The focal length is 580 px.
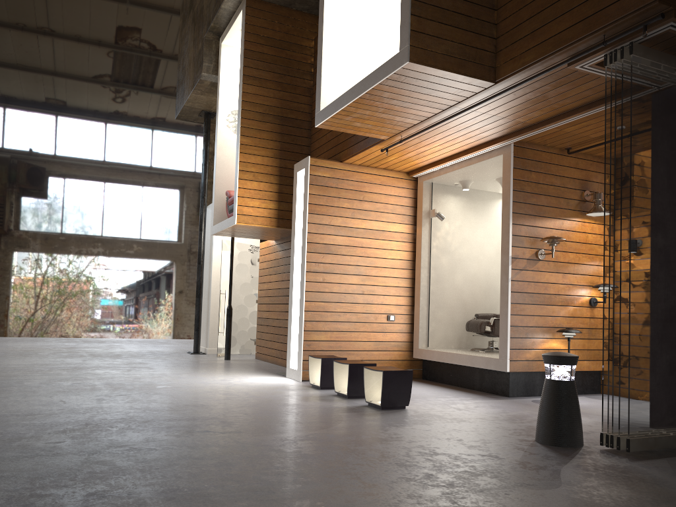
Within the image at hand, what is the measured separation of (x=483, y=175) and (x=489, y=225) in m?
1.17

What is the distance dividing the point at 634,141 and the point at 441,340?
15.8 ft

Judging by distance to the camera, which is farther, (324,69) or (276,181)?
(276,181)

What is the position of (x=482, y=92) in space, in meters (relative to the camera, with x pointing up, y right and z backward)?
(1.80, 1.36, -5.53)

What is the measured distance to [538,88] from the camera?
5391 millimetres

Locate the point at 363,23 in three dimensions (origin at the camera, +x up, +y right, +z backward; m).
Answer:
(3.05, 0.30, -6.87)

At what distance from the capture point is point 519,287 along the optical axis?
691 centimetres

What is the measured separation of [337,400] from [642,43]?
14.1ft

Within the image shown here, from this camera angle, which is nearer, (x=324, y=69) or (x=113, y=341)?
(x=324, y=69)

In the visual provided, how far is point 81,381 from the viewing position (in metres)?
7.16

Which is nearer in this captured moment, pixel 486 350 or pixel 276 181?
pixel 486 350

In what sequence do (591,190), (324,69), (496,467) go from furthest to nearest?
1. (591,190)
2. (324,69)
3. (496,467)

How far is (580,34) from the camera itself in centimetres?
443

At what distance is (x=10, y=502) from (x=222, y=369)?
6446mm

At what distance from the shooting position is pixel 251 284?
1233 centimetres

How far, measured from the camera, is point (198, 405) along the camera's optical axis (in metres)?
5.65

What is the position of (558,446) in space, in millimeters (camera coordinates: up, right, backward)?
(-1217, 1635, -4342)

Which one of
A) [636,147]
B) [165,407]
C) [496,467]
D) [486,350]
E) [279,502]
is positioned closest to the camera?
[279,502]

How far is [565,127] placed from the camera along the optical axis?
21.1 ft

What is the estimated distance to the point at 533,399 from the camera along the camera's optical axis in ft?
22.8

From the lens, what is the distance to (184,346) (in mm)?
14195

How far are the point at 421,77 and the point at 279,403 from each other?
3430mm

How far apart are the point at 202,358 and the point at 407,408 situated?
6.15 metres
